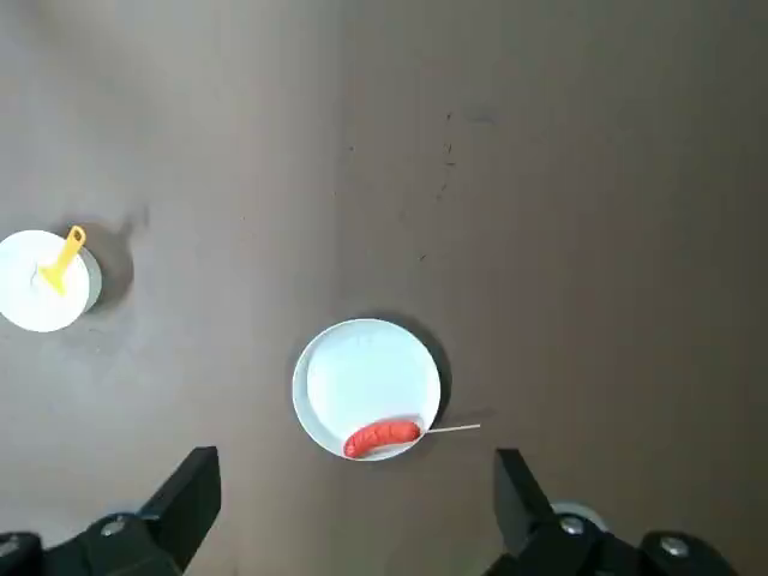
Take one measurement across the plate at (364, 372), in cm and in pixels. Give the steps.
Physical span ≈ 18.3 cm
Edges: (295, 409), (432, 357)
Span in pixels = √((432 - 295)² + (409 - 357)²) = 147 px
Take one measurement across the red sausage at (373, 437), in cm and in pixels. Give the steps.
Physical span ≈ 9.3 cm
Edges: (345, 447), (416, 424)
Span in pixels = √((416 - 345)² + (447 - 424)²) = 75 px
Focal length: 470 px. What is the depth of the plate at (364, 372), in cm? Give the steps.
Distance = focal length × physical span / span in pixels = 470 × 18.3 / 147 = 58.5 cm
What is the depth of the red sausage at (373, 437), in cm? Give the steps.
Distance = focal length × physical span / span in pixels = 470 × 9.3 / 75 = 58.3 cm
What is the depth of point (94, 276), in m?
0.558
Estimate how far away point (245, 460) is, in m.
0.607
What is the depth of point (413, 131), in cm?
55.4
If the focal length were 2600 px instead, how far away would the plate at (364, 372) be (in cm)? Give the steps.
Distance = focal length × physical span / span in pixels = 2600 × 18.3 / 147 = 323.7 cm
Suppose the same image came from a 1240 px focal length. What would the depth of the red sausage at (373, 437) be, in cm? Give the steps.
Distance = focal length × physical span / span in pixels = 1240 × 9.3 / 75 = 153.8 cm
